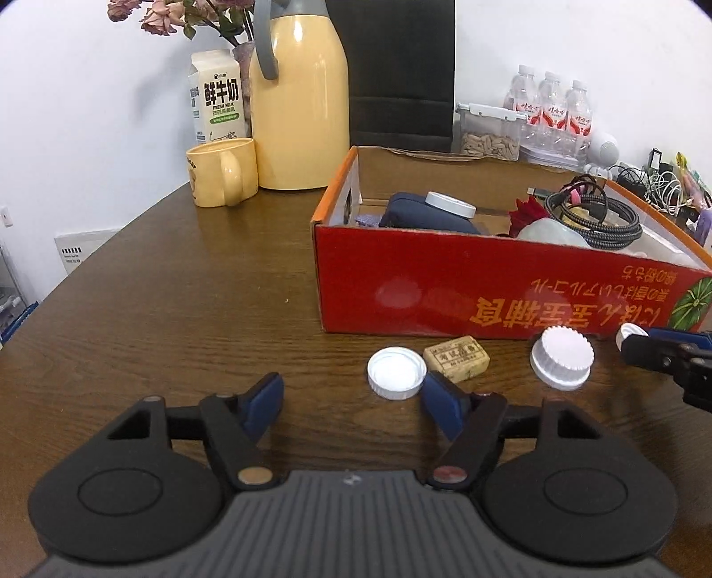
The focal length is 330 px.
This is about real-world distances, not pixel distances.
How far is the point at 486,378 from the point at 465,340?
2.5 cm

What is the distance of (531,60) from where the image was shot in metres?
0.469

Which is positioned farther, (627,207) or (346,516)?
(627,207)

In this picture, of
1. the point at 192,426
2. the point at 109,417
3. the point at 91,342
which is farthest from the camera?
the point at 91,342

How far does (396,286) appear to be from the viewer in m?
0.174

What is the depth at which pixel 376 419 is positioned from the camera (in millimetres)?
153

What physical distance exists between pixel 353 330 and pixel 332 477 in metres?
0.140

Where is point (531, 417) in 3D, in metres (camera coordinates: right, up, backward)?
(0.054, -0.037, -0.086)

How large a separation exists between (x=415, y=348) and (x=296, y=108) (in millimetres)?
341

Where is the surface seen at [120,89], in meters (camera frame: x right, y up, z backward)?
(-0.577, 0.515, -0.545)

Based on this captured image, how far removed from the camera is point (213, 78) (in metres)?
0.406

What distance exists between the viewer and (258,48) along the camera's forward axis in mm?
296

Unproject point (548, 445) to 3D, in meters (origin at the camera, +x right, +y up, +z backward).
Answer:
(0.045, -0.034, -0.062)

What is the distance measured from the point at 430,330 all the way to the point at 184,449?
0.149m

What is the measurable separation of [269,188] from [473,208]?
29.8 centimetres

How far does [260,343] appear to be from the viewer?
0.197 metres

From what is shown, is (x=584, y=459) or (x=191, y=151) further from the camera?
(x=191, y=151)

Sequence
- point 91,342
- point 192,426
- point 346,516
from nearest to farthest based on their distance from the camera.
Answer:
point 346,516
point 192,426
point 91,342

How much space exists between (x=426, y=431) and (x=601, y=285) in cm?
13.4

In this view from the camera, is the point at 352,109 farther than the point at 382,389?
Yes

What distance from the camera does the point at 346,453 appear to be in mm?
138

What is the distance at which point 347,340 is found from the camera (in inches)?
7.79

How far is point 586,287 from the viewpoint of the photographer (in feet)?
0.524
